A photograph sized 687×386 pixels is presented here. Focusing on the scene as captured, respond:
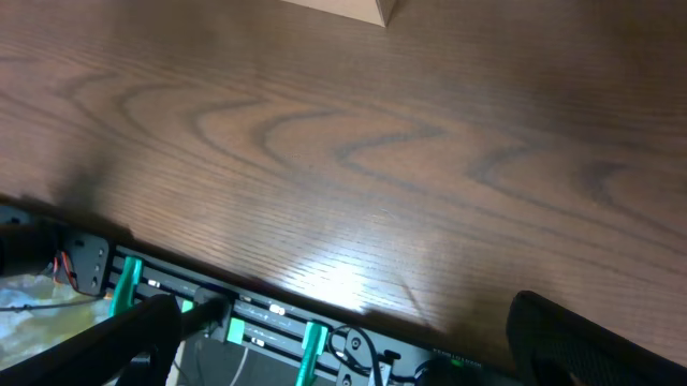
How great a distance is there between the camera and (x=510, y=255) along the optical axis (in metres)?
0.323

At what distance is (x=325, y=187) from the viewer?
1.220ft

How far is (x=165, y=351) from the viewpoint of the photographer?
0.293ft

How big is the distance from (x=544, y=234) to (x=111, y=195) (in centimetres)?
50.1

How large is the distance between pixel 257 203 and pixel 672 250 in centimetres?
38.9

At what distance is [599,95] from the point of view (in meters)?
0.309

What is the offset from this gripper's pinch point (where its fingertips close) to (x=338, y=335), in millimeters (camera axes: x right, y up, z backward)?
(-1, -106, -246)

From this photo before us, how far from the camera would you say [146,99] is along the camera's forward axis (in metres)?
0.436

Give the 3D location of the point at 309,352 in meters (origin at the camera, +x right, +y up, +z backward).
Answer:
(-0.029, -0.154, -0.331)

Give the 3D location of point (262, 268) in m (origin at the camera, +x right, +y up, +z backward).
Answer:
(-0.087, -0.086, -0.388)

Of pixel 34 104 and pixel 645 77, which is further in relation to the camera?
pixel 34 104

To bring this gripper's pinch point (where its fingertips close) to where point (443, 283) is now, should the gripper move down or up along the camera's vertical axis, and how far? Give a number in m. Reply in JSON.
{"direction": "down", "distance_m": 0.055}

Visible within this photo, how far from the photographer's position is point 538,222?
1.044ft

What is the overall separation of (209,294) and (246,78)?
0.807ft

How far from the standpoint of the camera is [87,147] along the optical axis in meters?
0.458

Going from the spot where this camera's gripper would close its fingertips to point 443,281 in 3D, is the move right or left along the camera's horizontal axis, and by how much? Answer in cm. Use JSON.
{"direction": "right", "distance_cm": 10.1}

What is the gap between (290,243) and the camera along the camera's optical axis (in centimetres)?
38.0

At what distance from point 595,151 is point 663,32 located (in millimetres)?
114

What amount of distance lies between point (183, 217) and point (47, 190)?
0.733ft

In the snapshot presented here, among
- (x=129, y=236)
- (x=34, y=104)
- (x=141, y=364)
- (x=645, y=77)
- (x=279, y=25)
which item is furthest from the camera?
(x=34, y=104)

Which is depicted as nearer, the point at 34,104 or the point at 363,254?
the point at 363,254

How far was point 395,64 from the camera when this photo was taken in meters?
0.357

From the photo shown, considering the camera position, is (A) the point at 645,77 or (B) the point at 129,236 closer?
(A) the point at 645,77

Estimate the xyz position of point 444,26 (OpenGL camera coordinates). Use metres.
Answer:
(0.104, 0.165, -0.346)

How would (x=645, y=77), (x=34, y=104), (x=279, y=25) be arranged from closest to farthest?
(x=645, y=77)
(x=279, y=25)
(x=34, y=104)

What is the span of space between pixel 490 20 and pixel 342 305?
319 millimetres

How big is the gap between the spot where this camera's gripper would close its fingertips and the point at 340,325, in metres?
0.263
